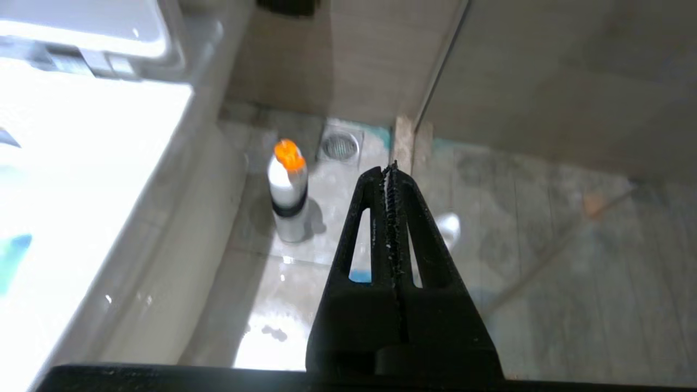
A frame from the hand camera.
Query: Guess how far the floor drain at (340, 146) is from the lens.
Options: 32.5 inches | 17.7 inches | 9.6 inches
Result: 32.5 inches
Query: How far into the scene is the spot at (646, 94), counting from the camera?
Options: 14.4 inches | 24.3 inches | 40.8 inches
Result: 24.3 inches
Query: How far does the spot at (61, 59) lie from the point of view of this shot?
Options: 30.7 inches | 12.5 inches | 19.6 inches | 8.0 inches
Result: 12.5 inches
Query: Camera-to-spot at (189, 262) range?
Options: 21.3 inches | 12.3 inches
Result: 21.3 inches
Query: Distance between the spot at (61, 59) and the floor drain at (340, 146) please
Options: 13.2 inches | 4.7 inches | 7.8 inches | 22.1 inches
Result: 22.1 inches
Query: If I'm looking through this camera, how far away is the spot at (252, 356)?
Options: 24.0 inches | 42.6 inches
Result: 24.0 inches
